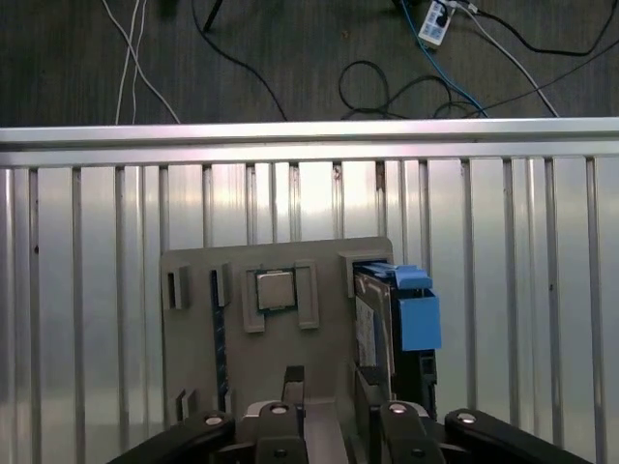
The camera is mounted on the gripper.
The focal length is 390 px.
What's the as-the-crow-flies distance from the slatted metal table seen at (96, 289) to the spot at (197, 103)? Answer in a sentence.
A straight line from the slatted metal table seen at (96, 289) to the spot at (197, 103) would be 98.2 cm long.

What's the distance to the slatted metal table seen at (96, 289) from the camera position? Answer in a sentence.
The estimated depth of the slatted metal table seen at (96, 289) from the camera is 34.9 cm.

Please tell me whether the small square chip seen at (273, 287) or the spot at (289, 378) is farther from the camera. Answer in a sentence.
Seen from the camera, of the small square chip seen at (273, 287) and the spot at (289, 378) the further one is the small square chip seen at (273, 287).

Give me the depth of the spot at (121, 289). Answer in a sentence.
Looking through the camera, the spot at (121, 289) is about 35.2 cm away.

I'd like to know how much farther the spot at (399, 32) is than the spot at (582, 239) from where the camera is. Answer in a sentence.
Along the optical axis, the spot at (399, 32) lies beyond the spot at (582, 239) by 85.4 cm.

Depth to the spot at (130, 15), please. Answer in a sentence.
Measured from the camera, the spot at (130, 15) is 120.4 cm away.

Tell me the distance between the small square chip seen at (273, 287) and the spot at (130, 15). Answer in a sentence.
As the crow flies, the small square chip seen at (273, 287) to the spot at (130, 15) is 126.3 cm.

